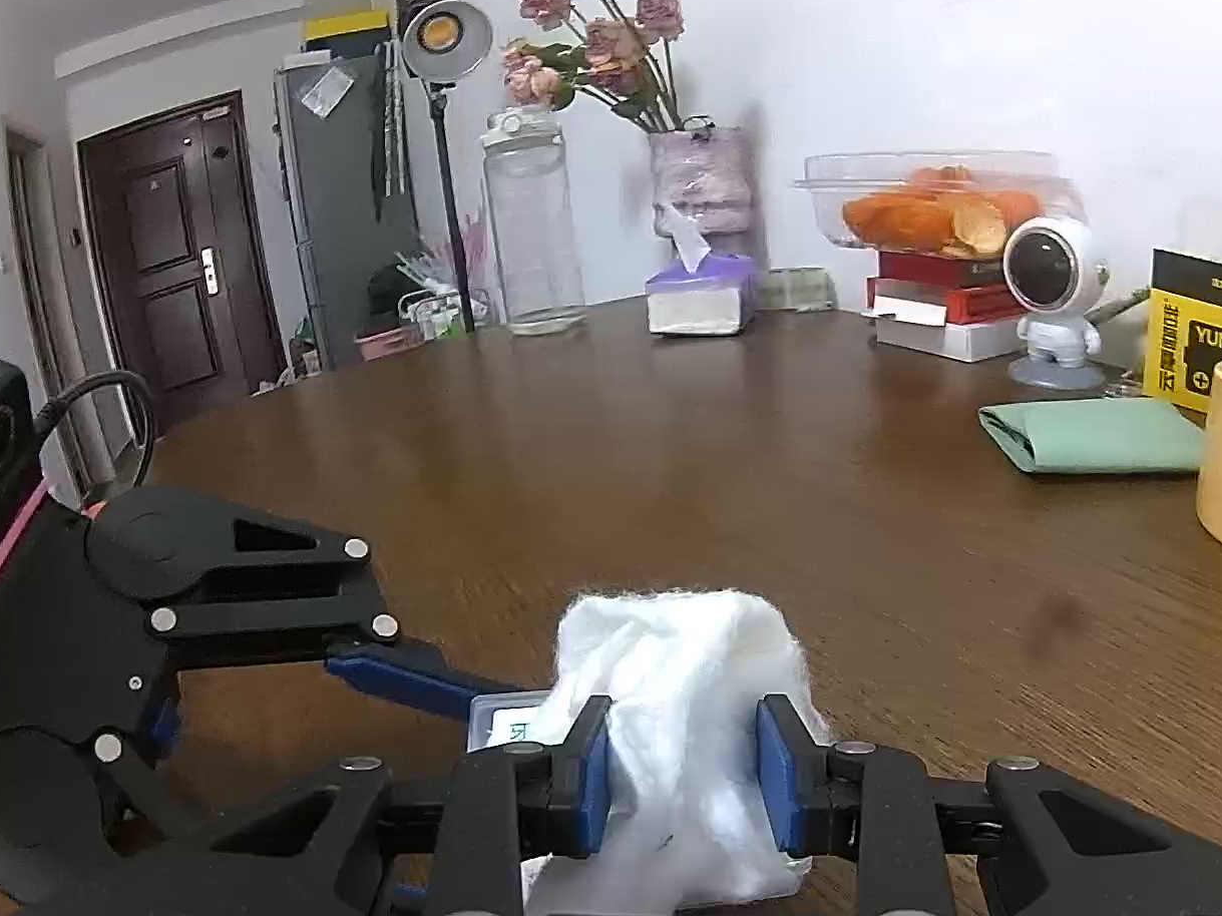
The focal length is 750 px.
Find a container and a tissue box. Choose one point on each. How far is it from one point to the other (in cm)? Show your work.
Container: pixel (523, 142), depth ≈ 80.2 cm
Tissue box: pixel (707, 301), depth ≈ 75.4 cm
Gap in the image plane ≈ 31.6 cm
Depth gap = 80.2 − 75.4 = 4.8 cm
Straight-line distance = √(gap in the image plane² + depth gap²) = √(31.6² + 4.8²) = 32.0 cm
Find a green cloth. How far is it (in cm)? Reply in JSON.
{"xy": [1063, 436], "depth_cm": 37.5}
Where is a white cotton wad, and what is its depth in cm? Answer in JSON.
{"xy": [685, 667], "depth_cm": 13.5}
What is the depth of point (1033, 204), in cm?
54.4
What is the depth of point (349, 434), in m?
0.606
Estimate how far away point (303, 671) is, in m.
0.286
